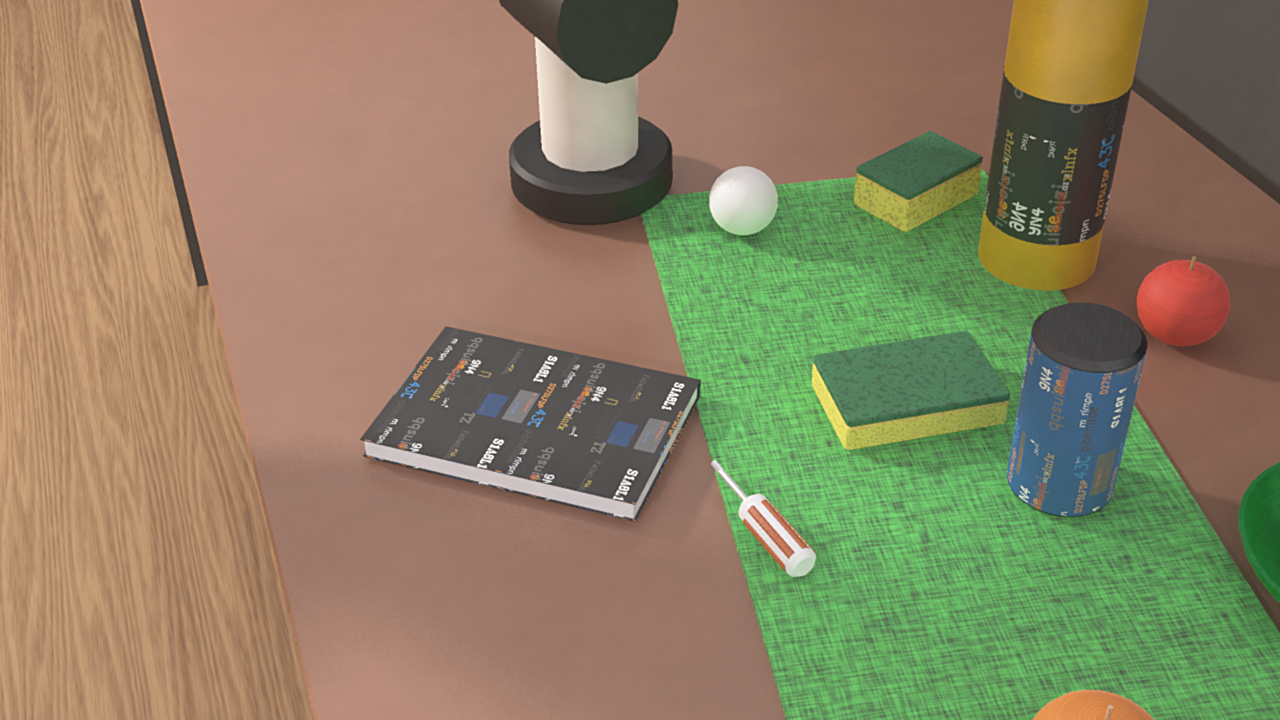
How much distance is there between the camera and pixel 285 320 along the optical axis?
1.14 metres

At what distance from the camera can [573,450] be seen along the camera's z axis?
991 millimetres

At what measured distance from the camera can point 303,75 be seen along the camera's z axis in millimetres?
1441

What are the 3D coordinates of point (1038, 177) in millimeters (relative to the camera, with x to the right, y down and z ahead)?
(281, -129, 1093)

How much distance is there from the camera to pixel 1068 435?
914mm

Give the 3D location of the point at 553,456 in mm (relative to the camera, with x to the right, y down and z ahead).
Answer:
(-55, 61, 987)

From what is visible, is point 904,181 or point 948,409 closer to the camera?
point 948,409

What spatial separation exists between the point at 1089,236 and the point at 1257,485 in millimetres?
263

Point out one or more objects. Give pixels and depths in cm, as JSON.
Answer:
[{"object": "book", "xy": [535, 422], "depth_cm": 101.4}, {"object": "ball", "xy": [743, 200], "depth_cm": 117.6}]

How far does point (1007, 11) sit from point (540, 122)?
0.55 metres

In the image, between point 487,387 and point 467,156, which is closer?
point 487,387

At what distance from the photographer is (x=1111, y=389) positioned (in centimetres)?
89.1

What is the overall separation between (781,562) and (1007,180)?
365mm

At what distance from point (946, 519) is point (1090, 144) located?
0.982 feet

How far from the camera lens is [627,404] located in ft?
3.37

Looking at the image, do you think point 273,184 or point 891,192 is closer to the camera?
point 891,192

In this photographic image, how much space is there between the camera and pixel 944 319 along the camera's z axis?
112.1cm

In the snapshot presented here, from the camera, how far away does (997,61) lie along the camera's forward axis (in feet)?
4.73
